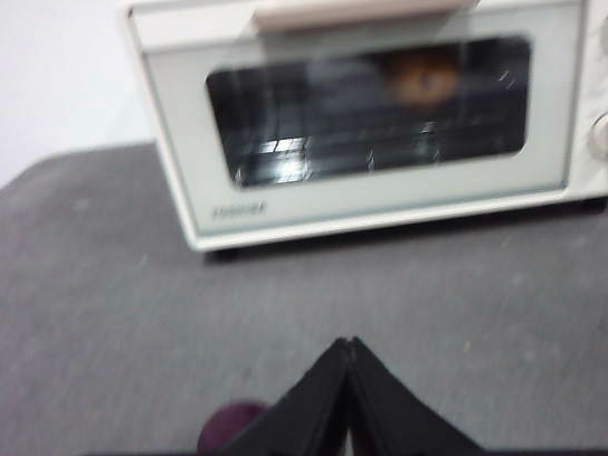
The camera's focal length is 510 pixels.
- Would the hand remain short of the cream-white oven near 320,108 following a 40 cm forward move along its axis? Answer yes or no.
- no
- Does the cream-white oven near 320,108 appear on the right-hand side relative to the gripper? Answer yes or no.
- no
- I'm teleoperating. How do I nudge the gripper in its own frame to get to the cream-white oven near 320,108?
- 2.0 cm left, then 4.1 cm up, then 26.3 cm forward
